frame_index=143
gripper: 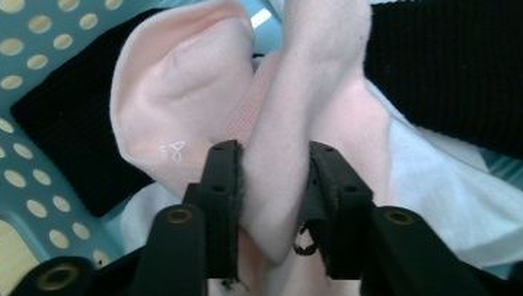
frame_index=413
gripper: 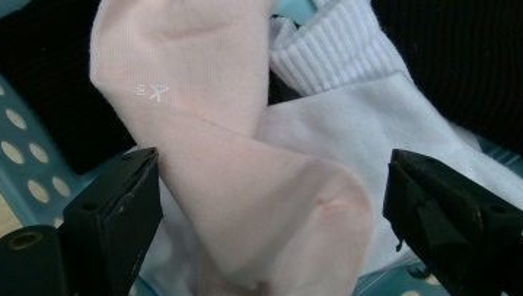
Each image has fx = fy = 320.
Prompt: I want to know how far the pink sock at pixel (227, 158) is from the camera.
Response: about 0.101 meters

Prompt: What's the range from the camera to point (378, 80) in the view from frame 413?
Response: about 0.115 meters

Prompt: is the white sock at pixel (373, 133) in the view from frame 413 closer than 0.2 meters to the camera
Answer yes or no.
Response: yes

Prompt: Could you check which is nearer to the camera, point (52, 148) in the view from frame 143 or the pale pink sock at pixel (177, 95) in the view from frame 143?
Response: the pale pink sock at pixel (177, 95) in the view from frame 143

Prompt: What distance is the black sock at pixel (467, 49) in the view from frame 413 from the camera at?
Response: about 0.128 meters

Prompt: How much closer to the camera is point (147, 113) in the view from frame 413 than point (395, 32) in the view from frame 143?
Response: 0.038 meters

